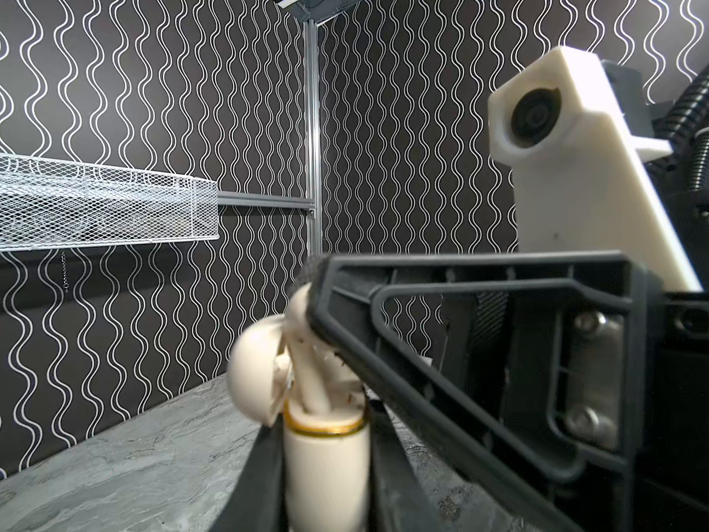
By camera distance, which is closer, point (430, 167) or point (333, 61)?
point (430, 167)

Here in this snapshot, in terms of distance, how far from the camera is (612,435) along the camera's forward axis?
7.4cm

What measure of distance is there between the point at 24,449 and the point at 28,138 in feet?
1.48

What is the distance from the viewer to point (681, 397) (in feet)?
0.26

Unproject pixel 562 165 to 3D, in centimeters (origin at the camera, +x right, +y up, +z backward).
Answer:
(7.5, 3.5, -11.3)

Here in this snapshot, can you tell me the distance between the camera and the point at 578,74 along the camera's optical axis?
0.10 metres

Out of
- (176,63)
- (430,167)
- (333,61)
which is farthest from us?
(333,61)

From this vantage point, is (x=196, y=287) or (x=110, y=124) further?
(x=196, y=287)

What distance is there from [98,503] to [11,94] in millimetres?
558

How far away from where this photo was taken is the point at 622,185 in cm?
10.0

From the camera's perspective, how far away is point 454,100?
73.2cm

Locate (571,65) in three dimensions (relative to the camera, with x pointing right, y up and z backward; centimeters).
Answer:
(7.3, 6.3, -10.3)

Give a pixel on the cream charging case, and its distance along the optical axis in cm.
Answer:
[322, 465], 6.6 cm

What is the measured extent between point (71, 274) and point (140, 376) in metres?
0.23

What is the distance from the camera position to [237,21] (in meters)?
0.71

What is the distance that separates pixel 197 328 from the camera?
0.68 metres

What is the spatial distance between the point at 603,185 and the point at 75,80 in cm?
71.6

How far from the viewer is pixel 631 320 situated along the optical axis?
0.08 meters
